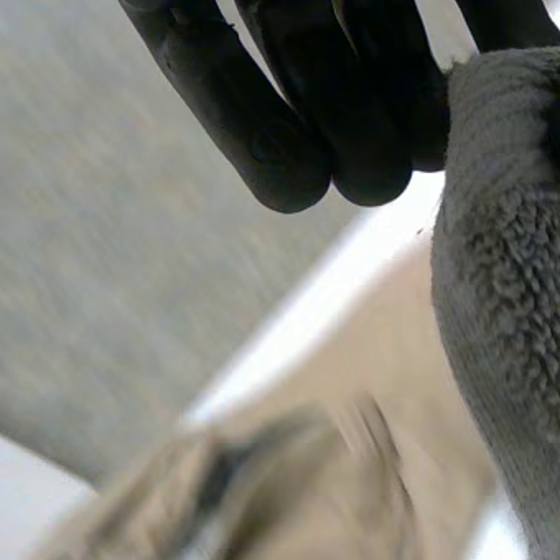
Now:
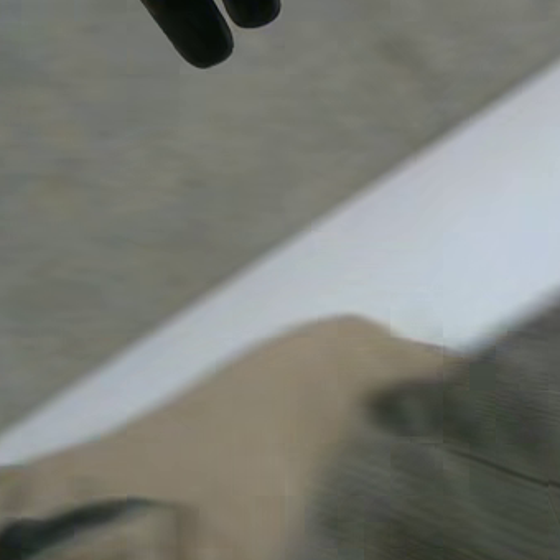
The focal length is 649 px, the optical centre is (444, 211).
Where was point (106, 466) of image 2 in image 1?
[282, 404]
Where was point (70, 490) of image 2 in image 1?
[257, 427]
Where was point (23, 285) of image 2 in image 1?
[163, 281]
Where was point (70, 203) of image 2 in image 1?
[182, 195]
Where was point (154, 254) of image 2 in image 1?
[268, 227]
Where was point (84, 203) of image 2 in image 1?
[195, 192]
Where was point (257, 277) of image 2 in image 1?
[368, 226]
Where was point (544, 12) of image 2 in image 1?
out of view
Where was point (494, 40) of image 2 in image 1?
out of view
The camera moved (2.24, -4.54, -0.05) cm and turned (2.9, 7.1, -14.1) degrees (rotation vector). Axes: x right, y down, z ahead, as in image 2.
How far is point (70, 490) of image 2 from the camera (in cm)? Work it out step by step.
Same point in image 1: (257, 427)
Lens distortion: small
With the camera's turn undone = (257, 427) rotated by (-2.9, -7.1, 14.1) degrees = (107, 410)
Disparity in y = 410 − 490 = -80 px
Pixels from centre = 410 − 211 = 199 px
Depth = (focal length × move down − pixels from centre × move ahead) ÷ disparity = (649 × (-4.54) − 199 × (-0.05)) ÷ (-80) = (-2946.46 − (-9.95)) ÷ (-80) = -2936.51 ÷ (-80) = 36.7 cm
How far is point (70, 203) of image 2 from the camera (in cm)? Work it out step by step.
Same point in image 1: (182, 195)
Lens distortion: small
With the camera's turn undone = (182, 195) rotated by (-2.9, -7.1, 14.1) degrees = (93, 150)
Disparity in y = 150 − 203 = -53 px
Pixels from centre = 150 − 211 = -61 px
Depth = (focal length × move down − pixels from centre × move ahead) ÷ disparity = (649 × (-4.54) − (-61) × (-0.05)) ÷ (-53) = (-2946.46 − 3.05) ÷ (-53) = -2949.51 ÷ (-53) = 55.7 cm
